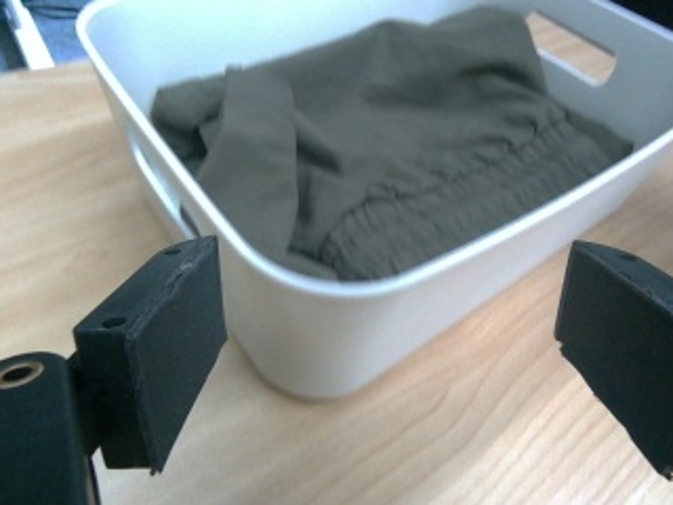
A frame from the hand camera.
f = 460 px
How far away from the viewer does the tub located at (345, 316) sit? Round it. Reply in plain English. Estimated at 13 cm.
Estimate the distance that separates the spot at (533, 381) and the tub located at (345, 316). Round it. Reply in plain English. Around 13 cm.
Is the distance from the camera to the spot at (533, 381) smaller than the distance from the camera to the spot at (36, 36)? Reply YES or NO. YES
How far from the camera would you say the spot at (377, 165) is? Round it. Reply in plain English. It's roughly 24 cm from the lens.
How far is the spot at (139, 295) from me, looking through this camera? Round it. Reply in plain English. 7 cm or so.
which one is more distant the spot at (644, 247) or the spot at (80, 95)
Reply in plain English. The spot at (80, 95) is the farther one.
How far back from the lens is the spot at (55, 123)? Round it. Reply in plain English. Looks like 30 cm.
